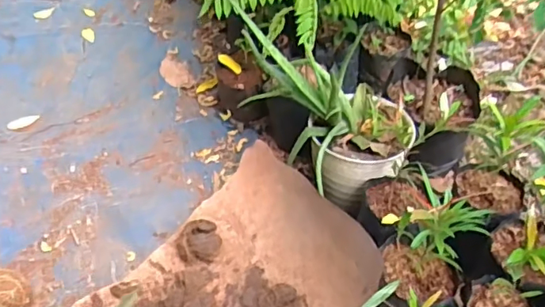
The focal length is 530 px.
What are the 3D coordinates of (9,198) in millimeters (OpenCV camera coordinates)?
(-506, 86, 1023)

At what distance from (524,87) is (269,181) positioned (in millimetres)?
621

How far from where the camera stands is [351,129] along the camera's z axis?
0.854 m

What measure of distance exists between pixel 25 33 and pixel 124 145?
0.430 meters

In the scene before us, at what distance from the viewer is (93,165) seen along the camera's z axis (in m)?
1.080

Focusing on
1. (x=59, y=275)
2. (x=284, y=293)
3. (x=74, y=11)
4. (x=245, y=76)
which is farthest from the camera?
(x=74, y=11)

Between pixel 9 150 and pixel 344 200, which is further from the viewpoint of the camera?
pixel 9 150

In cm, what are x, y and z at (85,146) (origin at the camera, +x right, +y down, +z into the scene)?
(-39.0, -1.4, 111.0)

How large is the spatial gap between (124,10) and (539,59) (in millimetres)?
1013

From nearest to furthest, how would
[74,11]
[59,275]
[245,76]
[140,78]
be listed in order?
[59,275], [245,76], [140,78], [74,11]

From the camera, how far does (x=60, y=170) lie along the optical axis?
107.3cm

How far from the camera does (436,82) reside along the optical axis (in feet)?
3.397

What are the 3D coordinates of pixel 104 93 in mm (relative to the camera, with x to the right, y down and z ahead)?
(-379, -135, 1196)

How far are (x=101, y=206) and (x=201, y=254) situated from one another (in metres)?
0.250

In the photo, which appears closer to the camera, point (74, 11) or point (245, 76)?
point (245, 76)

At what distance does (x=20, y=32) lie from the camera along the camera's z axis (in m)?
1.278

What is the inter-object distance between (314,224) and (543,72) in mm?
676

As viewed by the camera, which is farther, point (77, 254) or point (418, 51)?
point (418, 51)

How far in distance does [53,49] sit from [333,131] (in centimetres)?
76.2

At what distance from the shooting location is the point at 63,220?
3.258 ft

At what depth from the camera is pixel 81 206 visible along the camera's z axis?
1.014 m

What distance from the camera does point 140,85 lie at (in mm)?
1218

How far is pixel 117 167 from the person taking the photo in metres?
1.071
